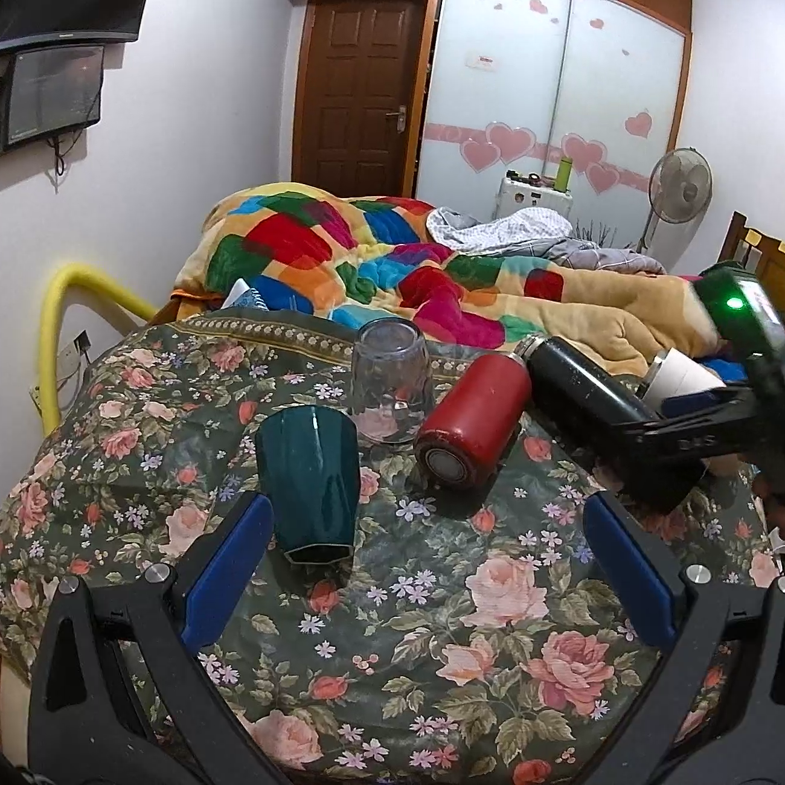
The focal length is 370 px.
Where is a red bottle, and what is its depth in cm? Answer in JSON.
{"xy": [459, 445], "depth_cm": 23.8}
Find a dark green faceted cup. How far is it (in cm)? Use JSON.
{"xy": [308, 464], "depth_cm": 20.8}
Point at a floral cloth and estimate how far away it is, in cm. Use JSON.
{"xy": [473, 644], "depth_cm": 18.7}
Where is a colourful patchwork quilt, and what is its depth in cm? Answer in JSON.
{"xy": [352, 262], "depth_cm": 75.2}
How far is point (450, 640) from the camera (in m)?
0.188
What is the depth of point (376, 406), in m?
0.286
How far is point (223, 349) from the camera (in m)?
0.504
